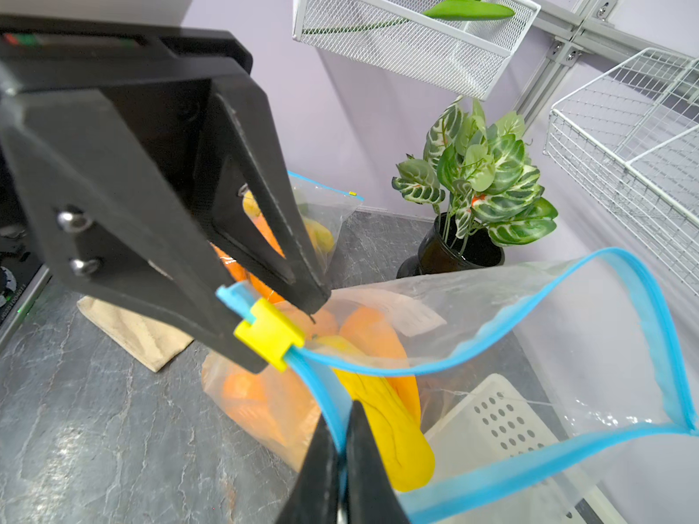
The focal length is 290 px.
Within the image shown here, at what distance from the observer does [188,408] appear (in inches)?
12.60

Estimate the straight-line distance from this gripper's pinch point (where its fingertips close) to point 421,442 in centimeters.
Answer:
6.0

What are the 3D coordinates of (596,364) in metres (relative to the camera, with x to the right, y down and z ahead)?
(0.365, 0.141, 0.452)

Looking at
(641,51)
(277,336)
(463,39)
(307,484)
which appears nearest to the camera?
(307,484)

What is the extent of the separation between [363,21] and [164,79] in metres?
0.340

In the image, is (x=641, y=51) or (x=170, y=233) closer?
(x=170, y=233)

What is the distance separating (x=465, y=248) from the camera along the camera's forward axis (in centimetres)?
35.6

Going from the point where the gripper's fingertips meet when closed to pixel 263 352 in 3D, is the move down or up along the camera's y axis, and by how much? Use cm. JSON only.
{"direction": "up", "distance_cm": 2.4}

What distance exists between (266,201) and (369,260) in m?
0.459

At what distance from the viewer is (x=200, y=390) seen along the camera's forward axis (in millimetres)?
335

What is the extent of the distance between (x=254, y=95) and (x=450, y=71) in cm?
36.9

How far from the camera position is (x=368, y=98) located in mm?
525

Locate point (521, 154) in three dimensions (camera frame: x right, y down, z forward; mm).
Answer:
(156, -91, 271)

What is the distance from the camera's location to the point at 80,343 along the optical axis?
0.325 meters

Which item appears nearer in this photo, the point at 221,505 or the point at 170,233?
the point at 170,233

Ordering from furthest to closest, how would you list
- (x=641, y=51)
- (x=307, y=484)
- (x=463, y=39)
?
(x=641, y=51) > (x=463, y=39) > (x=307, y=484)

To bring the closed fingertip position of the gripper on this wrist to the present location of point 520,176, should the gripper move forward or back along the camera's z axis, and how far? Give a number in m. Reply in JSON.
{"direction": "forward", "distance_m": 0.175}

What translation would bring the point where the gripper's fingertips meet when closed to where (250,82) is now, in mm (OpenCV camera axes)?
(-32, -109, 6)

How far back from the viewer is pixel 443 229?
1.175ft

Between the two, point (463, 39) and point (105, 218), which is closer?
point (105, 218)

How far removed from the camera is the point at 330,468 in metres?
0.068

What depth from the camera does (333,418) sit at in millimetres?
81

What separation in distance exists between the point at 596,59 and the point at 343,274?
0.520 metres

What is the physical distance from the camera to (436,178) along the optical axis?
31.7 cm

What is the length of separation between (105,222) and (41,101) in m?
0.025

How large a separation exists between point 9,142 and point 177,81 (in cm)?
4.2

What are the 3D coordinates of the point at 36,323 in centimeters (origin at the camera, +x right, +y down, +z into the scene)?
(-35.9, 6.6, 32.4)
